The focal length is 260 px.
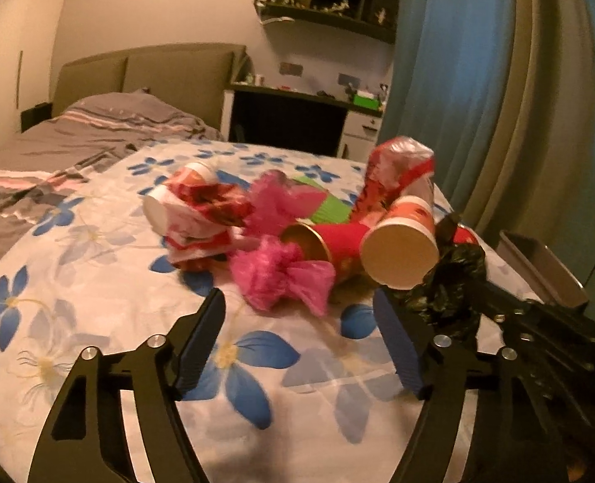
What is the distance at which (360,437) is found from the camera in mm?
126

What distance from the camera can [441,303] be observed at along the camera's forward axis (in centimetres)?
13.9

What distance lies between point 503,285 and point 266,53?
1950mm

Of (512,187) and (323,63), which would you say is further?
(323,63)

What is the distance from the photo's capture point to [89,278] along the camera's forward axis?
0.594 feet

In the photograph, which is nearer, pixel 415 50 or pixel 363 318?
pixel 363 318

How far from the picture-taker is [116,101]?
1.133 meters

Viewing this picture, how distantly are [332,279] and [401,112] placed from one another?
1.237 meters

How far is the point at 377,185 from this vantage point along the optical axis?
0.285 m

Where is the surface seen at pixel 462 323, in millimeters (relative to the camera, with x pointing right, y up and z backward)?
(106, -54, -131)

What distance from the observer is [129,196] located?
0.317m

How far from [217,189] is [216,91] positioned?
5.035 ft

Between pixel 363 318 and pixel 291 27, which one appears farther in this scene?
pixel 291 27

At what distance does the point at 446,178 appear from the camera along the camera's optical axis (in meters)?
0.728

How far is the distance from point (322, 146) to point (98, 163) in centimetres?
122.5

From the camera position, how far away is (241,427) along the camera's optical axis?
12.2 cm

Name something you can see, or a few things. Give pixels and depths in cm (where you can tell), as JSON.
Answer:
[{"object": "green cup", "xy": [323, 208]}, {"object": "crumpled pink plastic bag", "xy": [282, 276], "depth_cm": 19.9}]

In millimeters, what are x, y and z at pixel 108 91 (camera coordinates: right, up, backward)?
(-1421, 1092, -1241)
